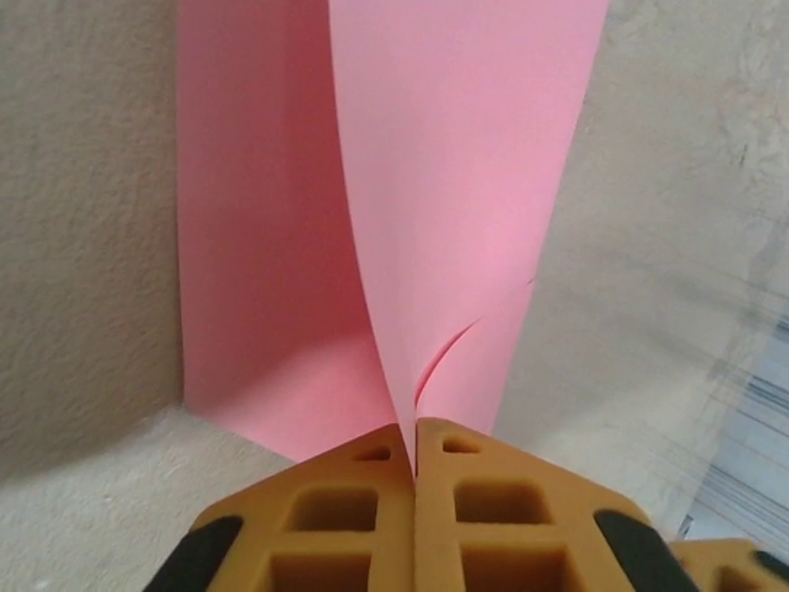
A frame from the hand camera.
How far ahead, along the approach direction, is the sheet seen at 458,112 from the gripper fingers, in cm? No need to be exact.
4 centimetres more.
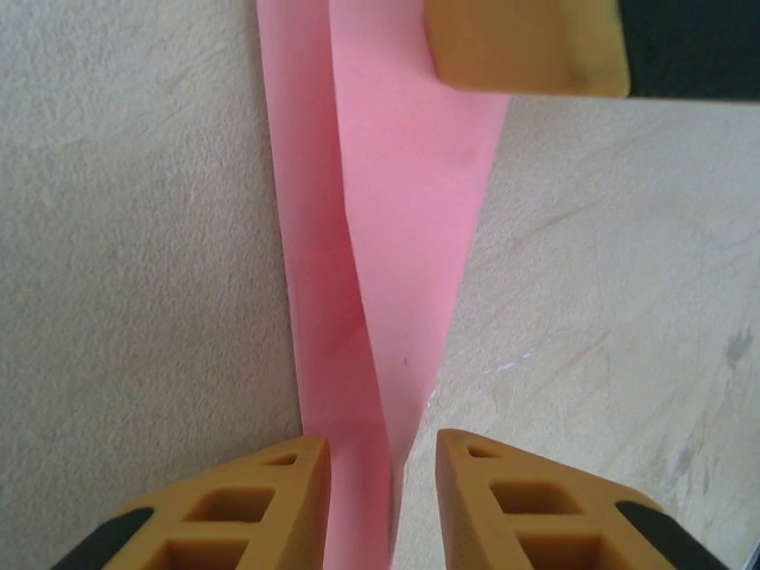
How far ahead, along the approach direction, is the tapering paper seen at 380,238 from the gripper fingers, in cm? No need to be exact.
2 centimetres more.
